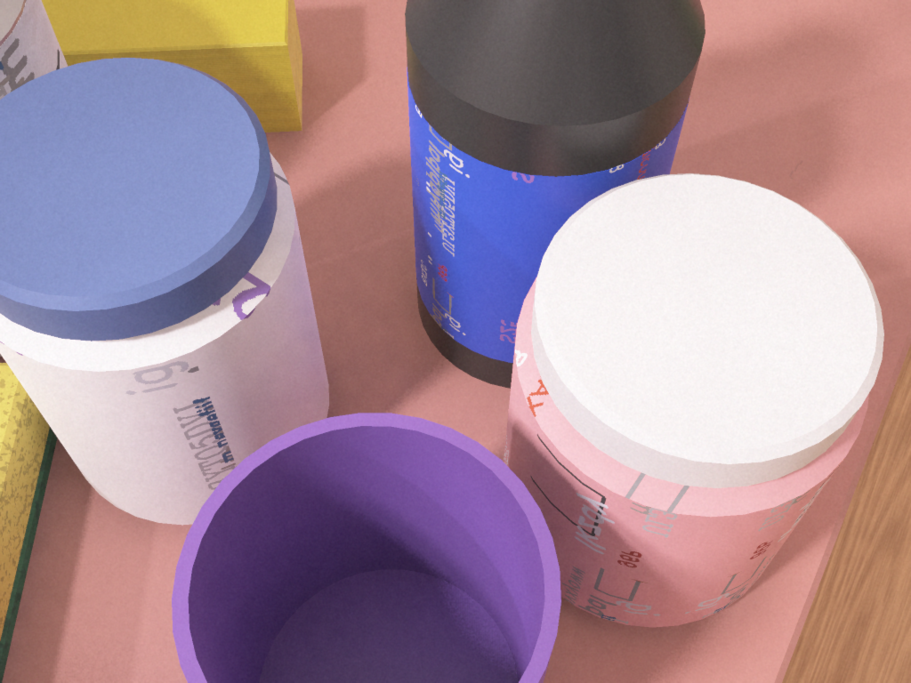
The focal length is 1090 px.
| camera-nearest of point (374, 284) and point (161, 206) | point (161, 206) |
| nearer the camera, the jar at (153, 279) or point (117, 433) | jar at (153, 279) |
| depth to point (409, 229) (millimetres) | 353 |
